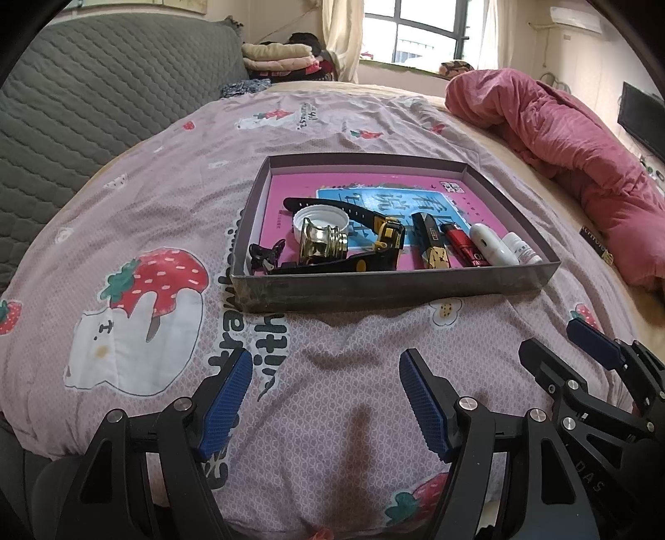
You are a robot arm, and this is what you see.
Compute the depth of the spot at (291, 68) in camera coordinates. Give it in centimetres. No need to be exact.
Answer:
130 centimetres
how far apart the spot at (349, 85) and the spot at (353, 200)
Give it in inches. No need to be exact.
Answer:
58 inches
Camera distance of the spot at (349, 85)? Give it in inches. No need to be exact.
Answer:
48 inches
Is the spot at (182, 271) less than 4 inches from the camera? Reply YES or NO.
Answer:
NO
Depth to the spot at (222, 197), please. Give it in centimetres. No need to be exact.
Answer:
28 centimetres
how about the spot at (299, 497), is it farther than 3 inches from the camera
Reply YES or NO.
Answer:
YES
